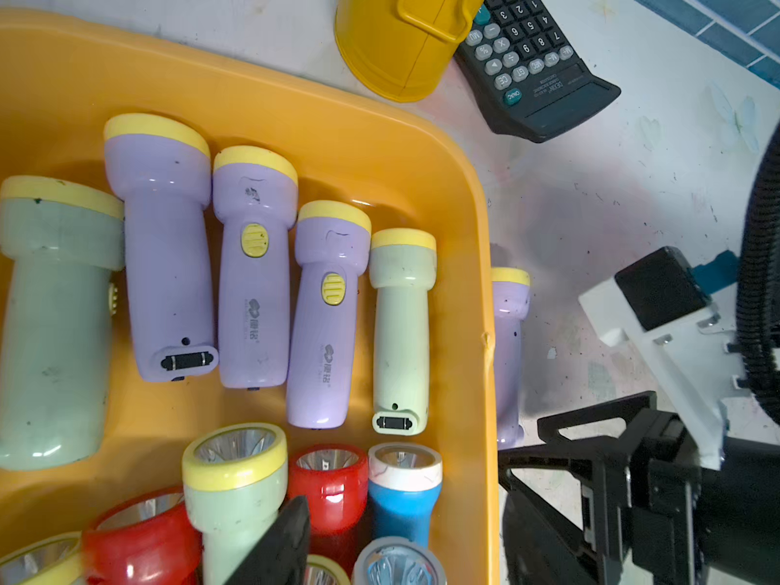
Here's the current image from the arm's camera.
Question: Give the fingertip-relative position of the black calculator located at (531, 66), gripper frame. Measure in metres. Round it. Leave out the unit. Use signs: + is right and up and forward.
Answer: 0.11, 0.14, 0.28

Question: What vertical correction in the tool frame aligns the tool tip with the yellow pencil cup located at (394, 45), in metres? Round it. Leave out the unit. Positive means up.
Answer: 0.14

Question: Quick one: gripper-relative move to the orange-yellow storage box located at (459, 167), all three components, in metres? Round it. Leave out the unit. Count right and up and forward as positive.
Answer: 0.03, 0.07, 0.14

